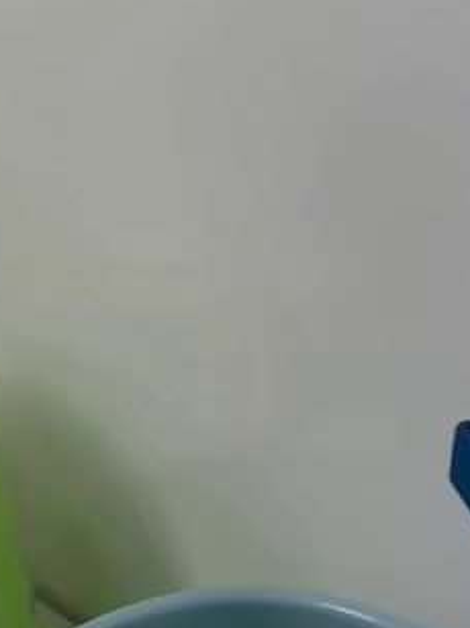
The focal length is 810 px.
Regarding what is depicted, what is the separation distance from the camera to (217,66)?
0.262 metres

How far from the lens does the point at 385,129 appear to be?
0.239 meters

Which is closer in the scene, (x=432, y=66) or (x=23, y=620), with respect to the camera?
(x=432, y=66)

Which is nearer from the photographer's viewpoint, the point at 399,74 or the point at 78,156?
the point at 399,74

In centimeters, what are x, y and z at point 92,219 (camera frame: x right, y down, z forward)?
(-6.0, -4.0, 33.3)

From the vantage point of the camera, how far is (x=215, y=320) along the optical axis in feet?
1.040

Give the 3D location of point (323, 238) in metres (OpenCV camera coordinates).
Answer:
(0.029, -0.025, 0.269)

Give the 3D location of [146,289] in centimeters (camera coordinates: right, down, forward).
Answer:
(-3.7, -1.1, 33.3)

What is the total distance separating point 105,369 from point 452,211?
19.3cm

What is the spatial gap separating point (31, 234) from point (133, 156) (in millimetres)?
85

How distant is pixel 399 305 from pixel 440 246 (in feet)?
0.087

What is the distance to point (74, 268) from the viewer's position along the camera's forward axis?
1.166 ft

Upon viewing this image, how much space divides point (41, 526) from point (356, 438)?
9.66 inches

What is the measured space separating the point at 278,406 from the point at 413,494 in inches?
2.26

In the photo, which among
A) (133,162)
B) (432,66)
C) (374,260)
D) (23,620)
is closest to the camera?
(432,66)

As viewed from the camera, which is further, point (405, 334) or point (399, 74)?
point (405, 334)

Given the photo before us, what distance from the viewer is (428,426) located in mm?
283

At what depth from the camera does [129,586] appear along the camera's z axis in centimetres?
44.5

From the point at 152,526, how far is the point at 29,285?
0.442ft

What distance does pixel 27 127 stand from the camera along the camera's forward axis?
1.086 feet

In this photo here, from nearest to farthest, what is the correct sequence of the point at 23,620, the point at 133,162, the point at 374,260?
the point at 374,260, the point at 133,162, the point at 23,620

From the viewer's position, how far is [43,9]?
295 mm

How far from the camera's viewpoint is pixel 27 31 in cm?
30.6
